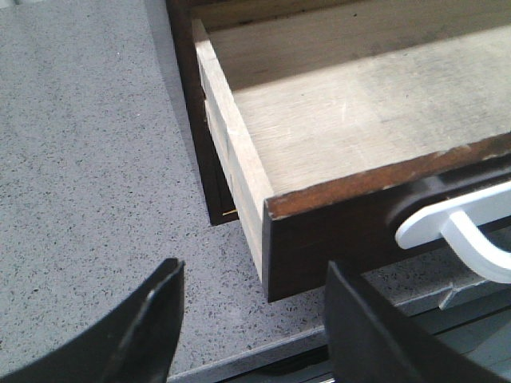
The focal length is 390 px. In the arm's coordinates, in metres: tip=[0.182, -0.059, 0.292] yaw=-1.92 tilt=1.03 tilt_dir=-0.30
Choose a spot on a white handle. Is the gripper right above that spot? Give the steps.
White handle: at (455, 227)
Spot straight below the gripper: below the picture
Gap right in the picture ~ 0.080 m
Gap up in the picture ~ 0.038 m
Picture right, in the arm's axes = (cos(yaw), sin(yaw)) = (cos(-1.92), sin(-1.92)) = (-0.342, -0.940)
Picture up, in the arm's axes = (-sin(yaw), cos(yaw)) = (0.940, -0.342)
Move = gap right * picture right + gap up * picture up = 0.080 * (-0.342, -0.940) + 0.038 * (0.940, -0.342) = (0.008, -0.088) m
Goal = tip + move = (0.182, -0.059) + (0.008, -0.088) = (0.190, -0.147) m
Length of the move = sqrt(0.008**2 + (-0.088)**2) = 0.088 m
Lined up (within 0.02 m)? 0.088 >= 0.02, so no
